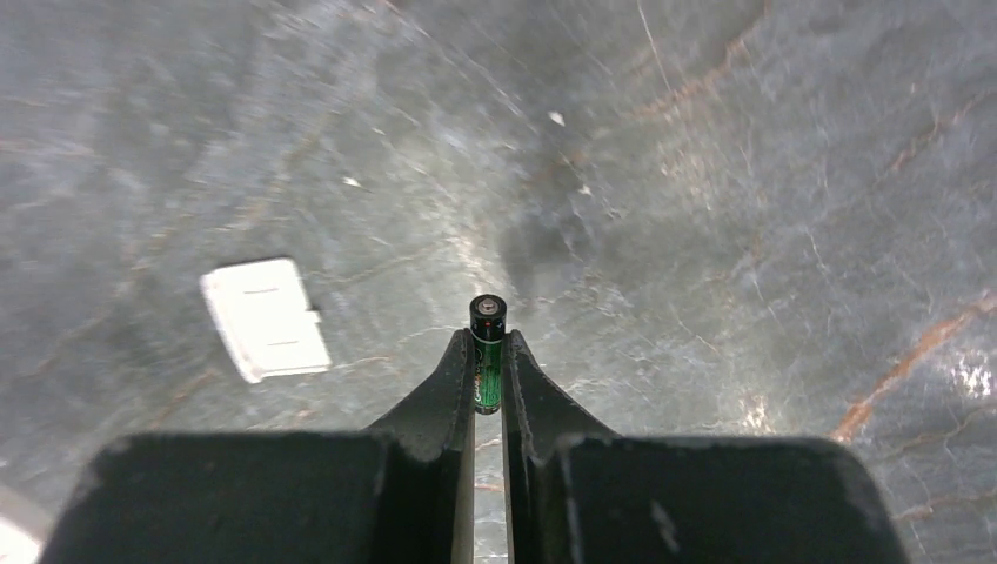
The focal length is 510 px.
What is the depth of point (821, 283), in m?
0.163
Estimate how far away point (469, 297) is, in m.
0.185
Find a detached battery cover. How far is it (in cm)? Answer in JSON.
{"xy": [265, 317], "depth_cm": 19.9}
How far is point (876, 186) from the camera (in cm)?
14.9
